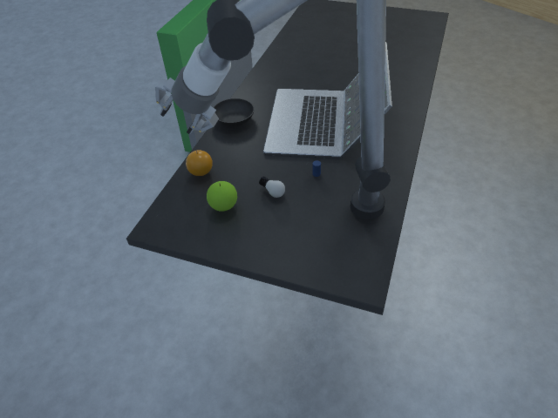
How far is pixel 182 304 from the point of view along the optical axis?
6.878 feet

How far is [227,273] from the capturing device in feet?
7.234

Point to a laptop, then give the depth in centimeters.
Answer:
[318,120], 143.7 centimeters

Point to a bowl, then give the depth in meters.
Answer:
[234,111], 1.501 meters

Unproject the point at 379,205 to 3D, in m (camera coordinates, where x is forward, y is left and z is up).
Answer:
(1.145, -0.255, 0.010)

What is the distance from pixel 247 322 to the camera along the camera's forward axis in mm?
2020

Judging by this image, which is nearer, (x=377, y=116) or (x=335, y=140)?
(x=377, y=116)

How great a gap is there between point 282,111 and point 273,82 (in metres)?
0.205

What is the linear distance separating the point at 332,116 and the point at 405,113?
0.241m

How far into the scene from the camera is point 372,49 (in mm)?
830

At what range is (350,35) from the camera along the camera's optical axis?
185.2cm

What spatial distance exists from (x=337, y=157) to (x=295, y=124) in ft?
0.659

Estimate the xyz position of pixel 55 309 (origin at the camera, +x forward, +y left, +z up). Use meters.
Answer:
(2.101, 1.040, -0.468)

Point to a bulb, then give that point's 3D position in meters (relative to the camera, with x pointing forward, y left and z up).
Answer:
(273,186), at (1.196, 0.015, 0.059)

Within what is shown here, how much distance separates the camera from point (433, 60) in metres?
1.691

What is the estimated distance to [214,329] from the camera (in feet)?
6.568

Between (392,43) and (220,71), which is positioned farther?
(392,43)

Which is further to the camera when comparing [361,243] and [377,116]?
[361,243]

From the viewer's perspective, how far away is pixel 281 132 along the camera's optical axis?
1.402 metres

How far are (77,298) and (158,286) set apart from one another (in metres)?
0.381
